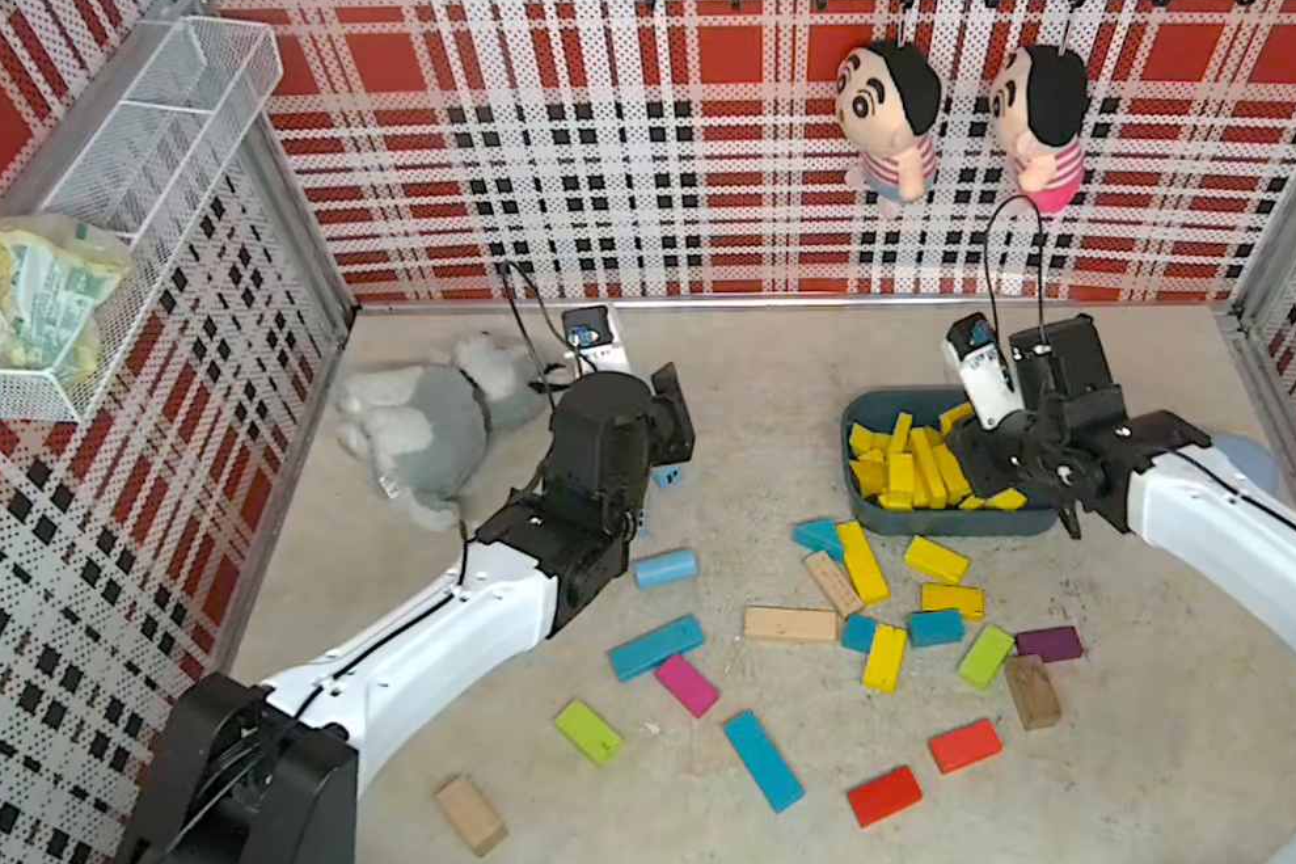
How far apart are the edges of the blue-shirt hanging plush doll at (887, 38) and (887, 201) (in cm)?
16.3
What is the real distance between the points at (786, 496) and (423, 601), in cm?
55.4
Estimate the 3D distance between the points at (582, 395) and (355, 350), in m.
0.671
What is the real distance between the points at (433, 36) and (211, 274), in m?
0.339
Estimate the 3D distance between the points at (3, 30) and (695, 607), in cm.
74.5
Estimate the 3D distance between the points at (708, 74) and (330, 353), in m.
0.623
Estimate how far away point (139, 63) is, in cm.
84.4
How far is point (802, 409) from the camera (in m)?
1.137
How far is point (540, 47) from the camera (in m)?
1.000
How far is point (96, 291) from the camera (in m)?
0.656
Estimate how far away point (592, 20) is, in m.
0.978
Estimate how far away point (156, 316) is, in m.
0.908
